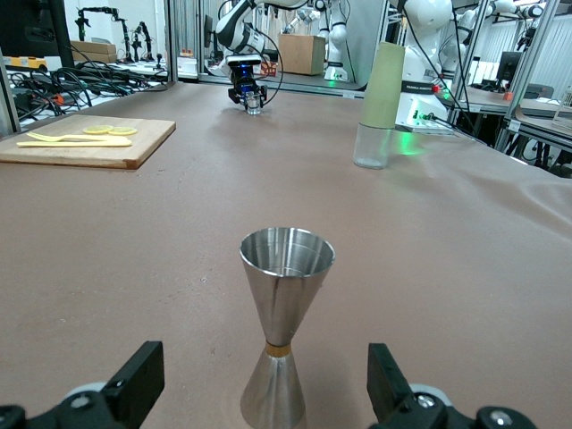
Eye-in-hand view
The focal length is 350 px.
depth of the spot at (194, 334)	11 inches.
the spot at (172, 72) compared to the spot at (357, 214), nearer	The spot at (357, 214).
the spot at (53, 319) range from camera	11 inches.
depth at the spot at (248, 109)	46 inches.
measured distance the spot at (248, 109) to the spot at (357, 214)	31 inches.
